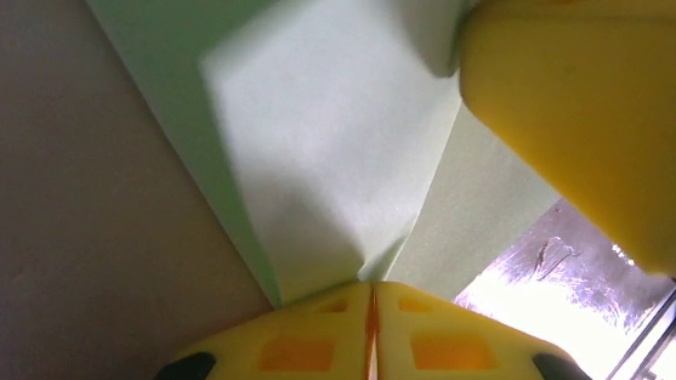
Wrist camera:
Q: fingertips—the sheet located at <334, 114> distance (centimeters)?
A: About 4.2 cm straight-line.
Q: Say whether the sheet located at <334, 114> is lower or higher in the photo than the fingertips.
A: In the photo, the sheet located at <334, 114> appears higher than the fingertips.
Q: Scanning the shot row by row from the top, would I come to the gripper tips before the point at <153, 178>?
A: No.
